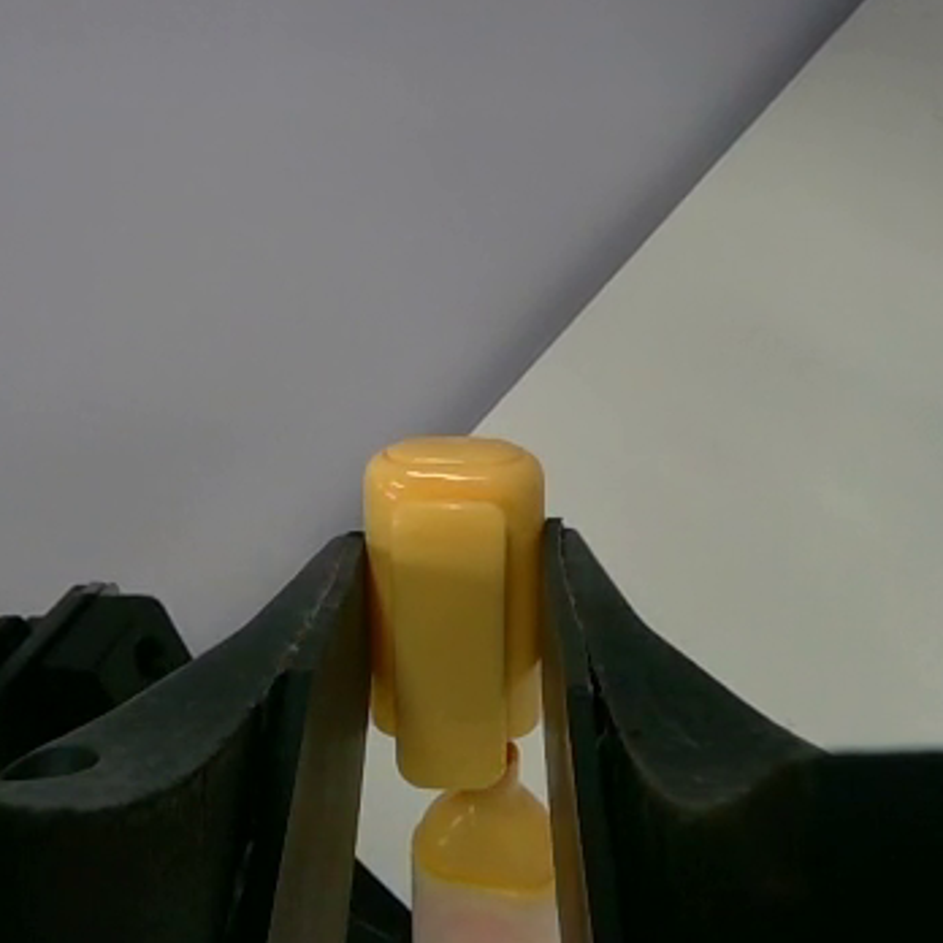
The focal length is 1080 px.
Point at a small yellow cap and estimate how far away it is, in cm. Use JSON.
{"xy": [451, 505], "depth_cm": 13.0}
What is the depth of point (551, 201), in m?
0.637
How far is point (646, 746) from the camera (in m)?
0.076
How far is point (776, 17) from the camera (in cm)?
65.0
